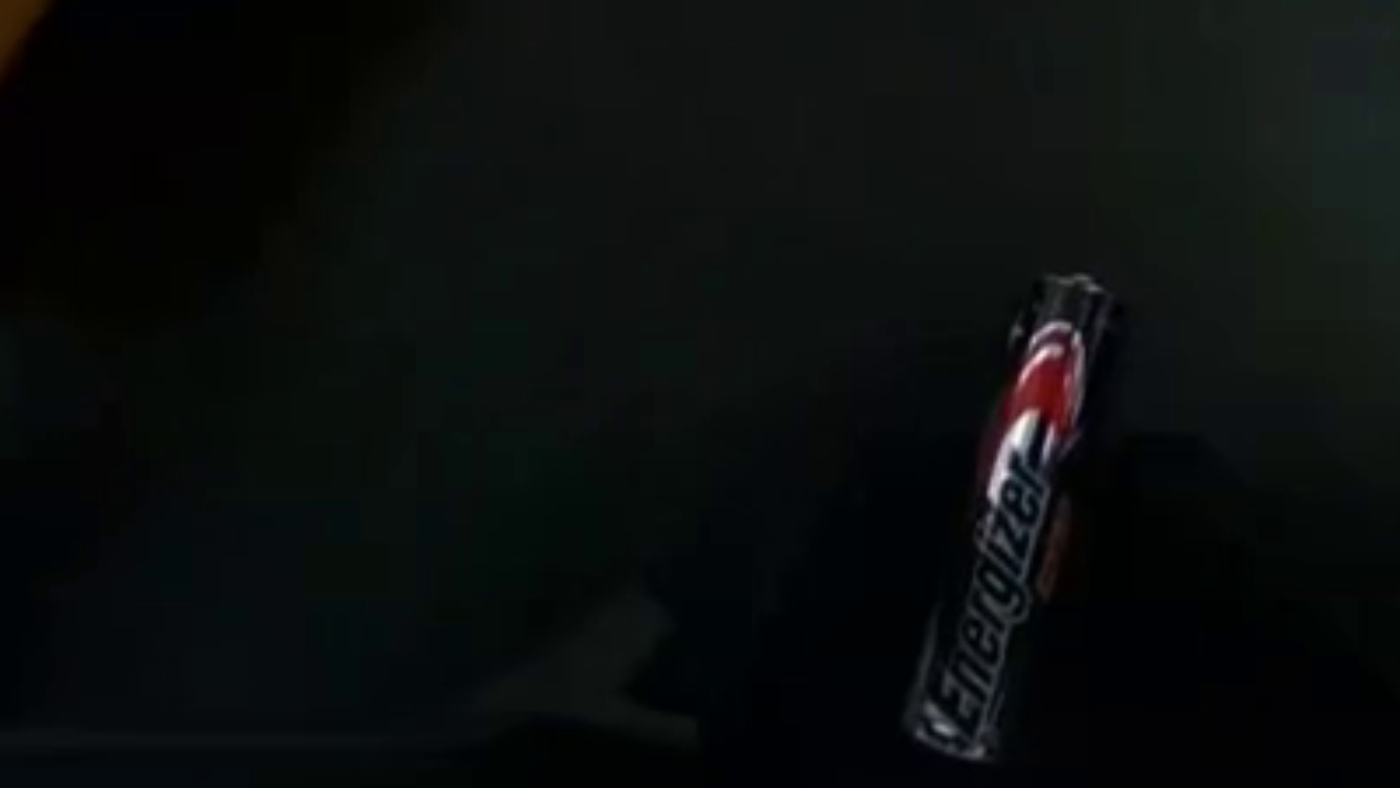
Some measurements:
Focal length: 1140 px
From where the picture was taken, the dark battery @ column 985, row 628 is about 0.097 m away.
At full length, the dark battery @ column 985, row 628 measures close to 0.043 m.
